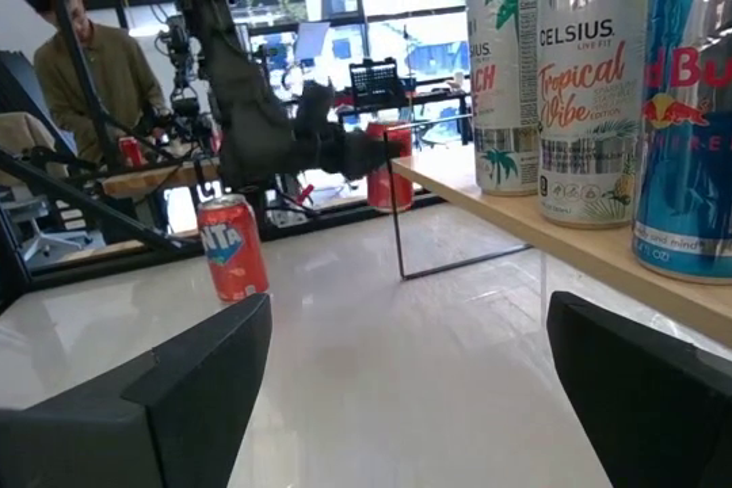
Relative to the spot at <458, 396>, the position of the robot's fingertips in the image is higher.
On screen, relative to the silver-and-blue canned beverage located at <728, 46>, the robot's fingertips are lower.
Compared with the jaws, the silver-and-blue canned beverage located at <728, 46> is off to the right.
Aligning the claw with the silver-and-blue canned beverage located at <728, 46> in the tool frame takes 102 millimetres to the right and 65 millimetres up.
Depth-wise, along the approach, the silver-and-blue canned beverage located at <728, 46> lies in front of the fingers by 58 millimetres.
